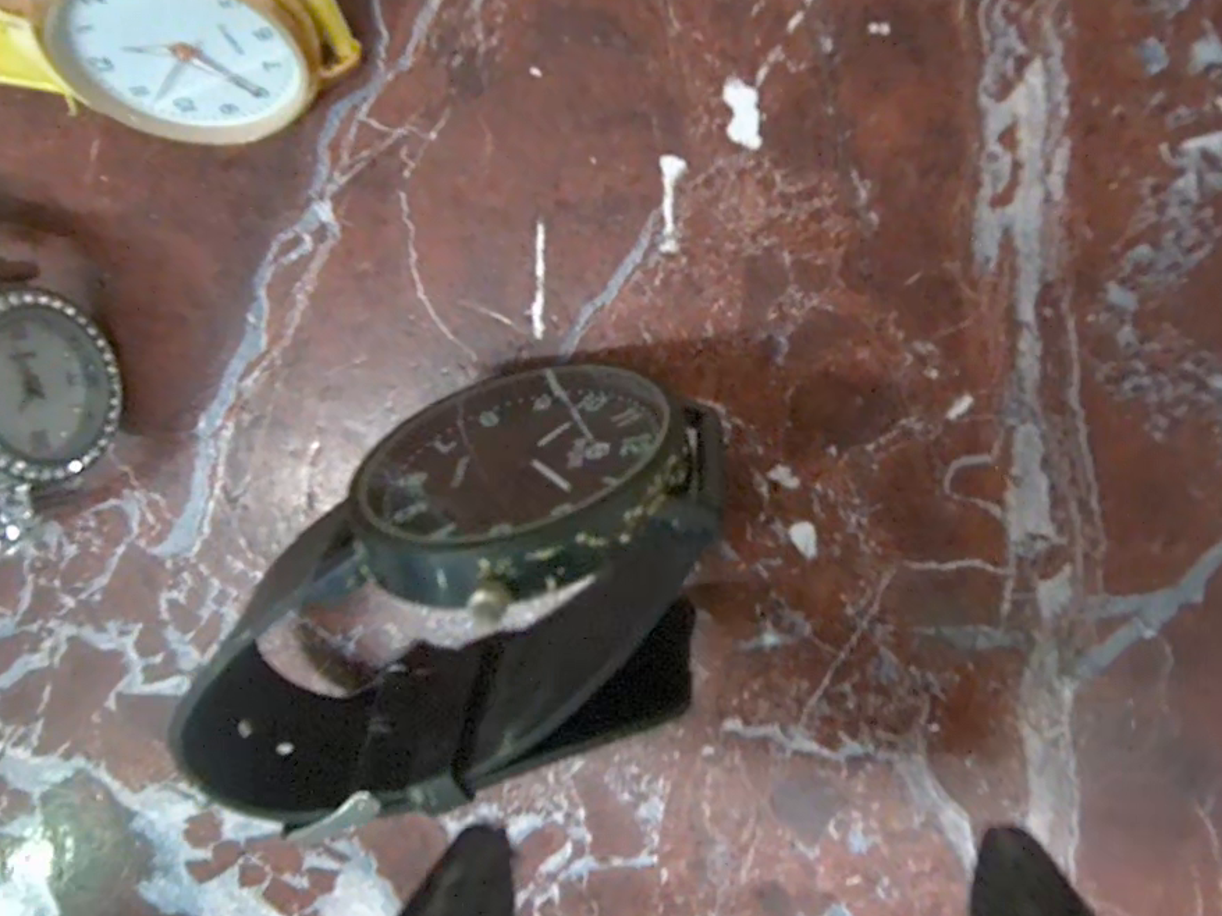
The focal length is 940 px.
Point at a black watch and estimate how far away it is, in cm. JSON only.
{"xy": [557, 475], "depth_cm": 11.1}
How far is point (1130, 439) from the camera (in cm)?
12.7
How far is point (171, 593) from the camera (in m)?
0.148
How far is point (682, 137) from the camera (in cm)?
12.9
